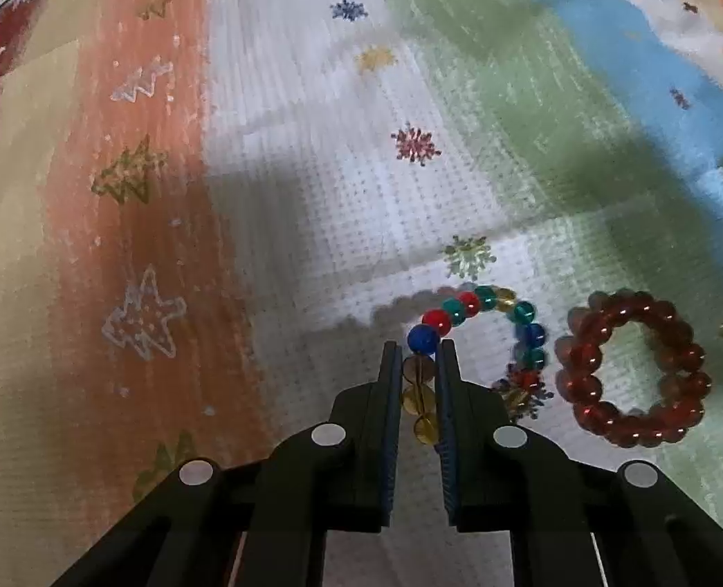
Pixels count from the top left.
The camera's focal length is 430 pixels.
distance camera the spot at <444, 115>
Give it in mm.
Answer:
About 190 mm
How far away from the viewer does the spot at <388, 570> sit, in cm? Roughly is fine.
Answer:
About 12 cm
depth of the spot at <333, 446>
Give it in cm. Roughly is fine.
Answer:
About 8 cm
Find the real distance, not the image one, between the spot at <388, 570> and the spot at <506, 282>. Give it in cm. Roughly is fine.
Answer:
About 12 cm
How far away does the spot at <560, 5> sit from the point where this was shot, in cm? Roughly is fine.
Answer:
About 23 cm
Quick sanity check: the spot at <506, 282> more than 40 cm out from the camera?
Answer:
Nope
